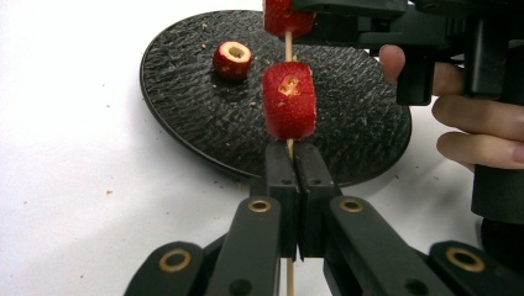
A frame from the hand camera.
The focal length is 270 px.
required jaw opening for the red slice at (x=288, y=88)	17 millimetres
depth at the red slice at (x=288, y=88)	87 millimetres
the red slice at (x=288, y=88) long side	26 millimetres
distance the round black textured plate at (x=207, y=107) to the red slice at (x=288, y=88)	106 millimetres
